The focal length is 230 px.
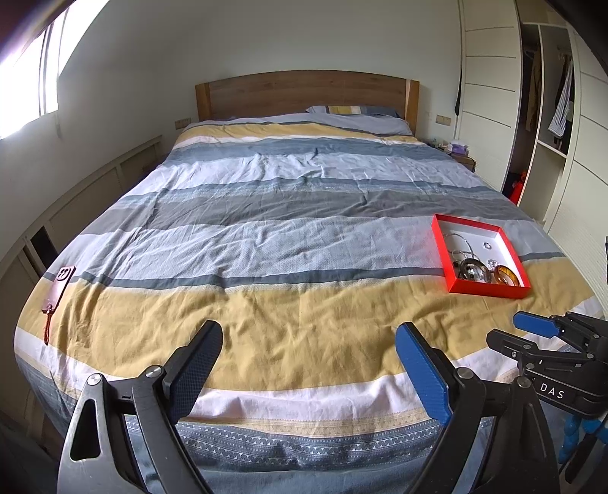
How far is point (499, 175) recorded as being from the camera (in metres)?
1.260

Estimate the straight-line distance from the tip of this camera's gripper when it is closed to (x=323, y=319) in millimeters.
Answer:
201

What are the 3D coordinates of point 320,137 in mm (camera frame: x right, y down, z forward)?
(70, -709, 1238)

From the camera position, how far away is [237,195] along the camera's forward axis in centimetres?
63.7

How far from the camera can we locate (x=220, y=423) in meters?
0.207

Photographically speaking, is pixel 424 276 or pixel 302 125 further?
pixel 302 125

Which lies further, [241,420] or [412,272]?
[412,272]

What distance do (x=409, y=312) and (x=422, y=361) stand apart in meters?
0.271

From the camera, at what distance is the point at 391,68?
1.372 meters

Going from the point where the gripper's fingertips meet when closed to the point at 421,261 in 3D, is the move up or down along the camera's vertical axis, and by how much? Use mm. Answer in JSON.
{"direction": "up", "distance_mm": 31}

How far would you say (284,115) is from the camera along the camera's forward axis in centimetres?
141.5

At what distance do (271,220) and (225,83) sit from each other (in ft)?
5.544

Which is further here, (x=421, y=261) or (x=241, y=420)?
(x=421, y=261)

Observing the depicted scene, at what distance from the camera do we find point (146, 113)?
1.325 m

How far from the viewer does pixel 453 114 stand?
5.211 feet

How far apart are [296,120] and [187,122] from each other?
1057 millimetres

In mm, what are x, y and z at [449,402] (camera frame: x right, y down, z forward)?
(48, 49, 59)

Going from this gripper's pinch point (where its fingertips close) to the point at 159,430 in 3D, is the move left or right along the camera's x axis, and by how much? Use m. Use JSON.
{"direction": "left", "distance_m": 0.043}

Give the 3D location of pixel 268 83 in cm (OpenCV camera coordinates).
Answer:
(-31.5, -138.3, 143.9)

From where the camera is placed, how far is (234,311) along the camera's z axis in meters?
0.333

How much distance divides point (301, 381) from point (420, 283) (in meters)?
0.260

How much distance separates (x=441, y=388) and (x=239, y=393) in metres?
0.248

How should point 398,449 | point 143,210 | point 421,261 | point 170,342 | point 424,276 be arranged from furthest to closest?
point 143,210 > point 421,261 > point 424,276 > point 170,342 > point 398,449

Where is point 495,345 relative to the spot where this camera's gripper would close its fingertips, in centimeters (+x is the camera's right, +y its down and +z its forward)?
(16.3, 4.1, 1.5)

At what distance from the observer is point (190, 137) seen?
1232 millimetres

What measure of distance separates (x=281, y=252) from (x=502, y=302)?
1.472 feet

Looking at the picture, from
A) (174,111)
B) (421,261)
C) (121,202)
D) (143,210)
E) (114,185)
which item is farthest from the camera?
(174,111)
